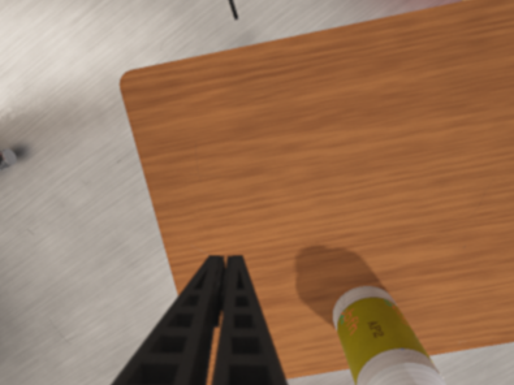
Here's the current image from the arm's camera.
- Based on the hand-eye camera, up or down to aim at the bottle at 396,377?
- Down
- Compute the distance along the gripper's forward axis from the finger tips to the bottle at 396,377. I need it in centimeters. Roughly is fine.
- 9 cm
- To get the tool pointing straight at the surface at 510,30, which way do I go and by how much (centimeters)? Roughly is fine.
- Right: 20 cm; up: 9 cm
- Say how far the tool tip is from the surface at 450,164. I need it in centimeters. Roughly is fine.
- 25 cm
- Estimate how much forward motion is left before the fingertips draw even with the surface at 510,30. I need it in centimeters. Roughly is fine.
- 18 cm
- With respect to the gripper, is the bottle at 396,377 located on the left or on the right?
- Right
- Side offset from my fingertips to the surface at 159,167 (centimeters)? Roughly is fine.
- Left: 7 cm
